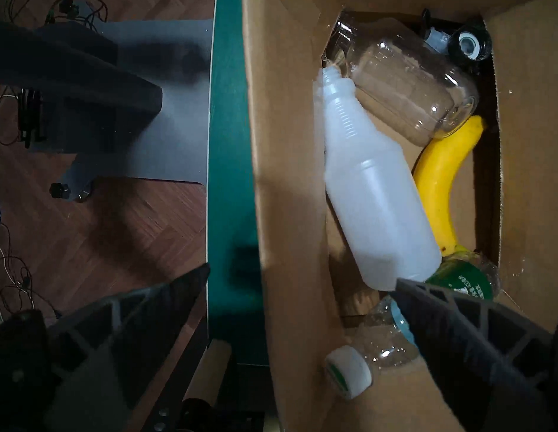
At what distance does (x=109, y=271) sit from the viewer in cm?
119.4

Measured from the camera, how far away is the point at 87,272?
120.2cm

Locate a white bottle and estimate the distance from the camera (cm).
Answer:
(375, 186), 21.1 cm

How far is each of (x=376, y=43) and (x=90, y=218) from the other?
1.270m

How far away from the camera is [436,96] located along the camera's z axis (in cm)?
22.3

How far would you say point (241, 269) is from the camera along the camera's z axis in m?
0.315

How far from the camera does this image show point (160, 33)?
0.894 meters

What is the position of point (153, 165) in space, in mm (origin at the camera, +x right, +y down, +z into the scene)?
(-439, -174, 992)

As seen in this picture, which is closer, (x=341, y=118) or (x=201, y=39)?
(x=341, y=118)

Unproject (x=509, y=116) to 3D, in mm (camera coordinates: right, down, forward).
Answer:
(190, -82, 204)

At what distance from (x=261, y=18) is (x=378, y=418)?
0.828 ft

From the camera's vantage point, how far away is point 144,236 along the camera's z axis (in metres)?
1.149

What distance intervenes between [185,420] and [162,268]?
103.1 centimetres

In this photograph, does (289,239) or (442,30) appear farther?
(442,30)

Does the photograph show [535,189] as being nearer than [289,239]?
No

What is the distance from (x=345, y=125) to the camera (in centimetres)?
21.9

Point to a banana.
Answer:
(440, 186)

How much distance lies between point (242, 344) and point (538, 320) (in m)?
0.300

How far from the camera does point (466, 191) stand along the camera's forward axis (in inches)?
10.78
